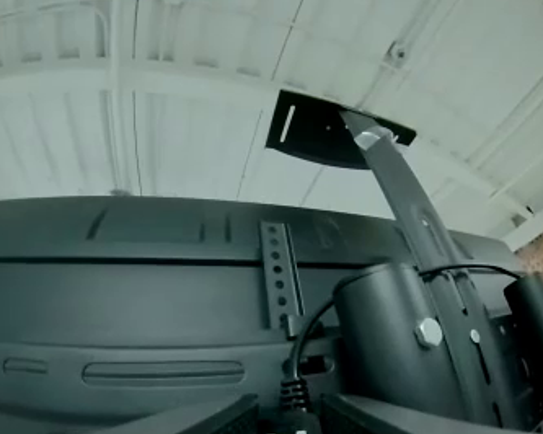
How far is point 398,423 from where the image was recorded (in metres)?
0.052

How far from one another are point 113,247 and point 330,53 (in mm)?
1434

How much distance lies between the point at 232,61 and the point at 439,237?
4.469 feet

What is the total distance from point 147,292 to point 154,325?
0.033 metres

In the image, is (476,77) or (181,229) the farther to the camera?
(476,77)

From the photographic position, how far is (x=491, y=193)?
1.908 m

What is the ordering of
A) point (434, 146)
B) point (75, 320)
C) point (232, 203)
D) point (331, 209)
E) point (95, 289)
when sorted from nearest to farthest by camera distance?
1. point (75, 320)
2. point (95, 289)
3. point (232, 203)
4. point (434, 146)
5. point (331, 209)

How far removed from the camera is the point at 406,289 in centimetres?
10.5

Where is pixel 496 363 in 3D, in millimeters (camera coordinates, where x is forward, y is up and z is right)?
(131, -109, 187)

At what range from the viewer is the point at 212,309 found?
20.2cm

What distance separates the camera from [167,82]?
1.086 metres

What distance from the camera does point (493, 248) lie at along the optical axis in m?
0.443

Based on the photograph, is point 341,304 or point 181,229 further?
point 181,229

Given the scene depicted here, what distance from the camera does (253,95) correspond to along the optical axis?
1205 millimetres

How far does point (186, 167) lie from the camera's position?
5.520ft

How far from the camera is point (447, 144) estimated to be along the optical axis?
66.89 inches

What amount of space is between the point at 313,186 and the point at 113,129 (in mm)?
1432

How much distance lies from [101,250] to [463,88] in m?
2.035

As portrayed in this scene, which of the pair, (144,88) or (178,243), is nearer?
(178,243)

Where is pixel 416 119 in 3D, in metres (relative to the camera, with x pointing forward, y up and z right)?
(1.548, 0.708, 0.971)

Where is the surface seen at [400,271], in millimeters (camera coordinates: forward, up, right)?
(113, -26, 66)

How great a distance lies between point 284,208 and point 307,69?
125.6 cm

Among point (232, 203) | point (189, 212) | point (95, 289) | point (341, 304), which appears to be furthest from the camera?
point (232, 203)
